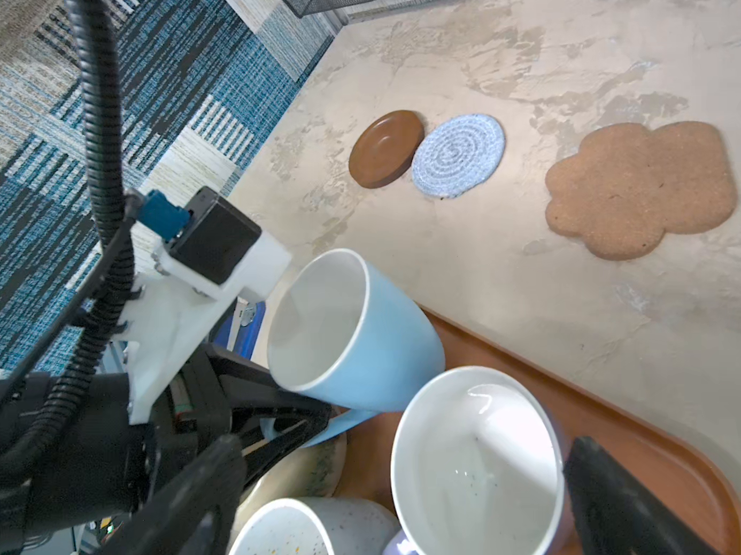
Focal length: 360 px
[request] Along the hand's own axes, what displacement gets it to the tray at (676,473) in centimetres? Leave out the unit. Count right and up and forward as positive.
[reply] [+15.0, -10.1, +6.3]
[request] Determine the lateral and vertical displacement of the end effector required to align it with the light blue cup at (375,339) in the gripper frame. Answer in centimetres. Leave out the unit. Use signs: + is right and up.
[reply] [-1.4, -3.8]
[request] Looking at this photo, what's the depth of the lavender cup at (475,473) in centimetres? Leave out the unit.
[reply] 23.6
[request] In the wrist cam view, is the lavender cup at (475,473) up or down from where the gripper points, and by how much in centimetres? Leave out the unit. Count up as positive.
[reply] -13.8
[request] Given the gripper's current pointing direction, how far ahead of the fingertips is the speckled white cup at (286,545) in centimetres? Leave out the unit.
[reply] 6.4
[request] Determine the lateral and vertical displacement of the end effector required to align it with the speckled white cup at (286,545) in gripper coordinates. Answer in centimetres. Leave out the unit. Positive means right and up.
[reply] [-7.2, -16.5]
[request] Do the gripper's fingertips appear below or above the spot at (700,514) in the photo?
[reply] above
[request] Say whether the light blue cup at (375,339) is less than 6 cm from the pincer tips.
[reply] no
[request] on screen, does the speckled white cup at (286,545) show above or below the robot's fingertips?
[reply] below
